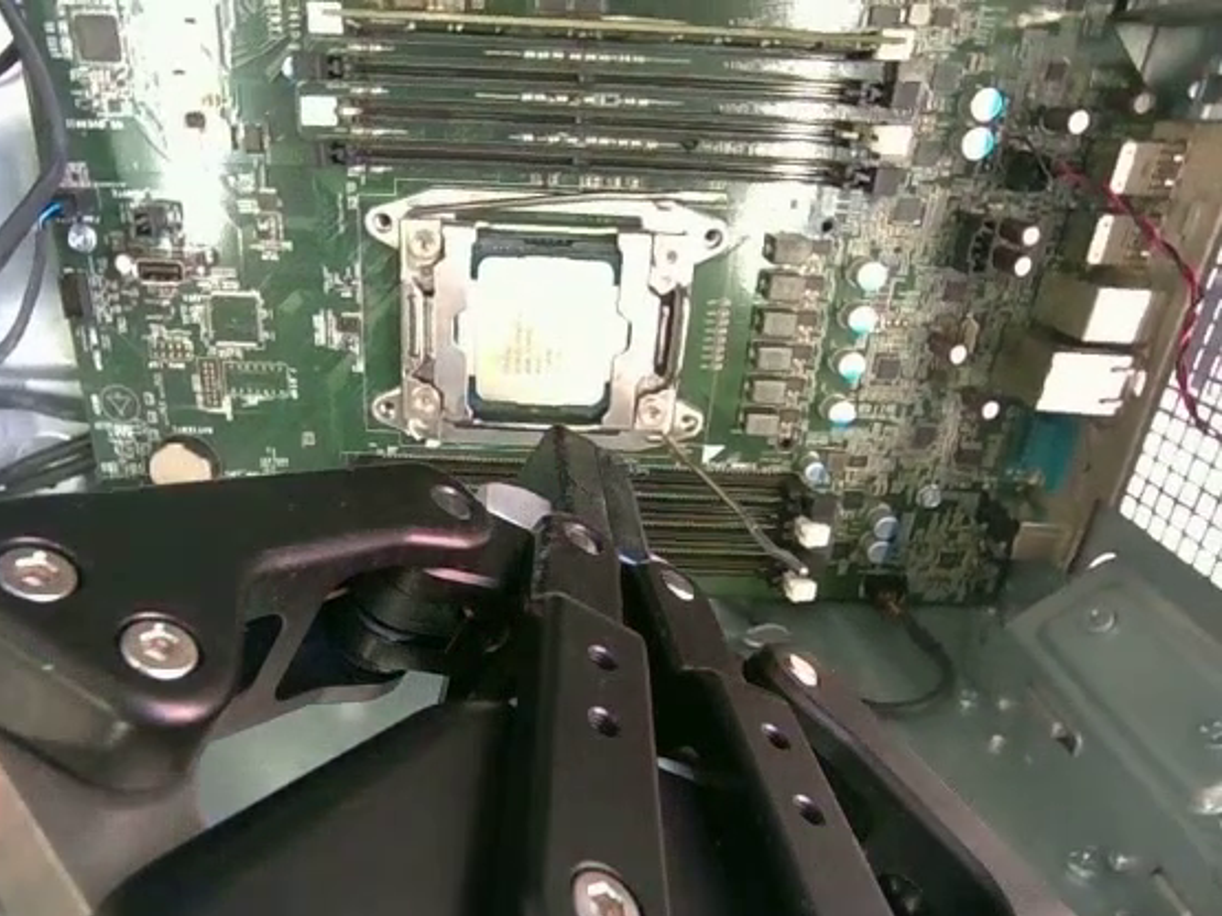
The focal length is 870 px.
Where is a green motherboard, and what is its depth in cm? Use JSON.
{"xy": [745, 232], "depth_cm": 25.0}
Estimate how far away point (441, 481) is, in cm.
11.6
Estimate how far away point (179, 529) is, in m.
0.08
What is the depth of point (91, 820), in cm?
6.5
